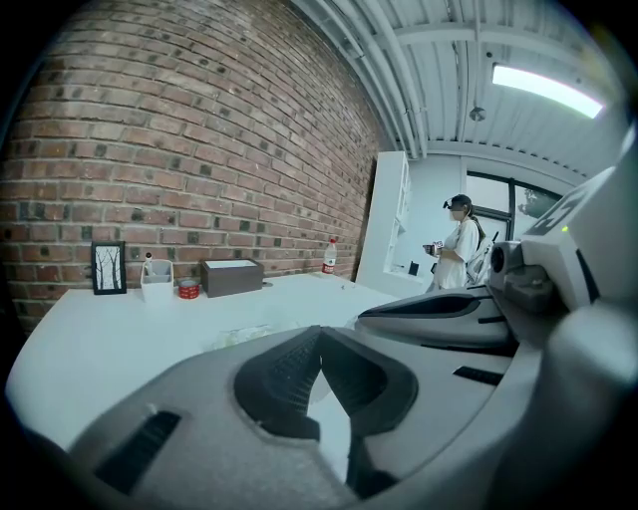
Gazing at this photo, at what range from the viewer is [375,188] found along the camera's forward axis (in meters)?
1.280

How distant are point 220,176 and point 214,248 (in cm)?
25.9

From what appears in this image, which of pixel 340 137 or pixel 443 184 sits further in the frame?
pixel 443 184

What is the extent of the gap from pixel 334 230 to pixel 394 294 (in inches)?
30.55

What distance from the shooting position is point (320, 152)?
2.548 ft

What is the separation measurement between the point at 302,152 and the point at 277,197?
0.930ft

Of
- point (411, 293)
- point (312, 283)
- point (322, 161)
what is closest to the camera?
point (312, 283)

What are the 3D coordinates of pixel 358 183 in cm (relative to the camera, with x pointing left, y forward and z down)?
(-33.2, 118.2, -58.5)

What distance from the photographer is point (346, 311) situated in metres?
0.504

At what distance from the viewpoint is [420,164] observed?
1949 millimetres

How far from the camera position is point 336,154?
0.888 m

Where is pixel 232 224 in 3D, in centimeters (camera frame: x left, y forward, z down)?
(32.7, 52.2, -10.8)

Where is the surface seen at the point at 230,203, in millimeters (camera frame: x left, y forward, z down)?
(326, 496, -183)

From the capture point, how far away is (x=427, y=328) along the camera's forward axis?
68 millimetres

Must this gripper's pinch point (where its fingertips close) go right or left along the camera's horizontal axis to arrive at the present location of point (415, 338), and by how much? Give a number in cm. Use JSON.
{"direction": "right", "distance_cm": 4.6}

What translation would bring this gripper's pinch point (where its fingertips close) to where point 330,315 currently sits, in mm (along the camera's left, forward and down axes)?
(-29, 349, 146)

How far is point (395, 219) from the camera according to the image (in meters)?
1.230

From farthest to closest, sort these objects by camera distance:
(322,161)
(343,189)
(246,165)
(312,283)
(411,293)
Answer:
(411,293) → (343,189) → (322,161) → (312,283) → (246,165)

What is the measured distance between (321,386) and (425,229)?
2.430m

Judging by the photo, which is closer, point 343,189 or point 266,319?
point 266,319

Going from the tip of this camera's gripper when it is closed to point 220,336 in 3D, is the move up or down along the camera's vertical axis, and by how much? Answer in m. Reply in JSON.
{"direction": "down", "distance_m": 0.125}

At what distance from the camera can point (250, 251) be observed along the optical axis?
0.606m

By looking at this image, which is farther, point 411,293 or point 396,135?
point 396,135

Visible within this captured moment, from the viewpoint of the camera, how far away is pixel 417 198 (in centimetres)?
200.8

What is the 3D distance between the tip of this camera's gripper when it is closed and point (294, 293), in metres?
0.490

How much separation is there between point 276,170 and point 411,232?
2156 mm

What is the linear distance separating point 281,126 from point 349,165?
626mm
